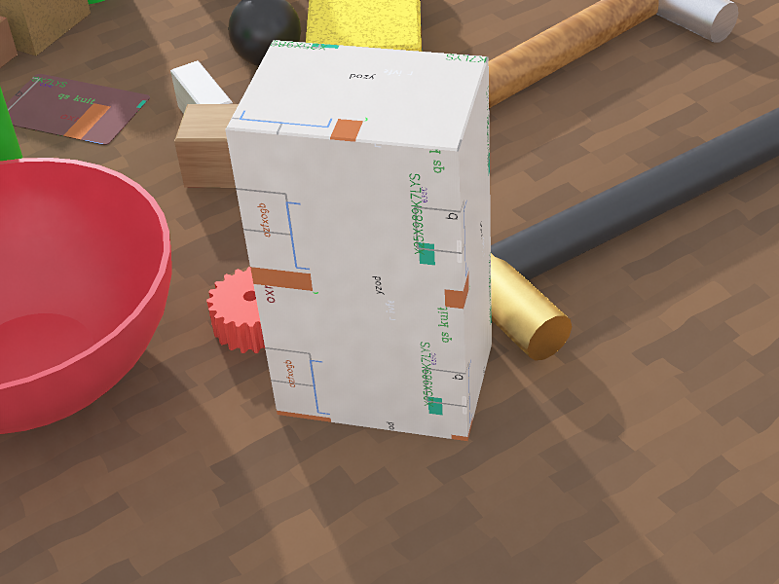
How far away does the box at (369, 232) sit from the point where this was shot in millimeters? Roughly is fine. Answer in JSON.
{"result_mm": 526}
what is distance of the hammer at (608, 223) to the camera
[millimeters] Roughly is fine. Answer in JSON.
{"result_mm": 678}
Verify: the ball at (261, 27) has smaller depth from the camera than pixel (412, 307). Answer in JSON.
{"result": false}
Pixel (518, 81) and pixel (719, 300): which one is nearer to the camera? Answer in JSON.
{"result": "pixel (719, 300)"}
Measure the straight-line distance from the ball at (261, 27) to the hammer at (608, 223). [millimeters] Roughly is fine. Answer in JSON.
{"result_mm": 264}
